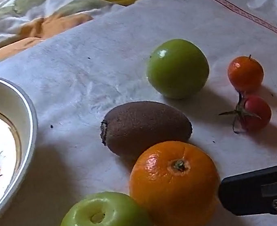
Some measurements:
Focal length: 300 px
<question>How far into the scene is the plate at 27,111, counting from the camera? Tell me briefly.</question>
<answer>Looks like 22.2 centimetres.</answer>
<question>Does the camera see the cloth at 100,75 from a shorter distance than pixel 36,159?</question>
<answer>nope</answer>
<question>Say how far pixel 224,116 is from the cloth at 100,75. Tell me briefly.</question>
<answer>About 13.2 centimetres.</answer>
